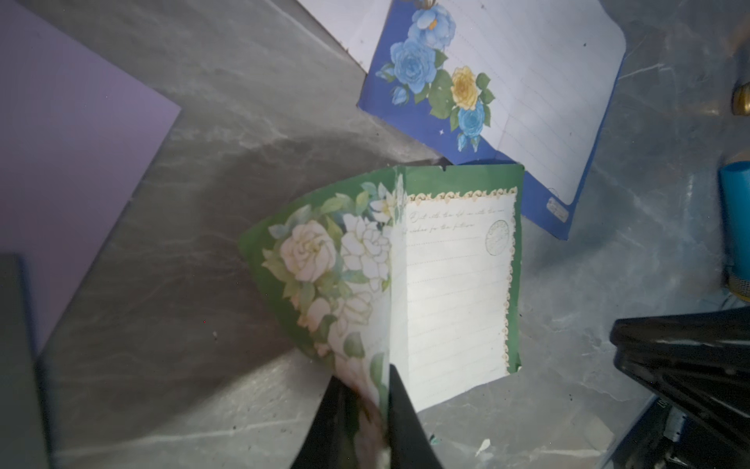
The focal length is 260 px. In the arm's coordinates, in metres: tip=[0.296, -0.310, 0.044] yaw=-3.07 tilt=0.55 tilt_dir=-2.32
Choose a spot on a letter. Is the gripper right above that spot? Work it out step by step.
Letter: at (454, 284)
Where the gripper would land: (342, 341)
Offset right in the image ≈ 0.064 m
Offset up in the image ≈ 0.016 m
Image right, in the arm's axes = (cos(yaw), sin(yaw)) = (cos(-3.07), sin(-3.07)) = (-0.997, -0.072)
Image up, in the arm's axes = (-sin(yaw), cos(yaw)) = (0.072, -0.997)
Move = offset right * image right + offset up * image up = 0.064 * (-0.997, -0.072) + 0.016 * (0.072, -0.997) = (-0.063, -0.021) m
Target = tip + move = (0.296, -0.310) + (-0.063, -0.021) = (0.233, -0.331) m
Distance to move = sqrt((-0.063)^2 + (-0.021)^2) = 0.066 m
Lined up (within 0.02 m)? 0.066 >= 0.02, so no
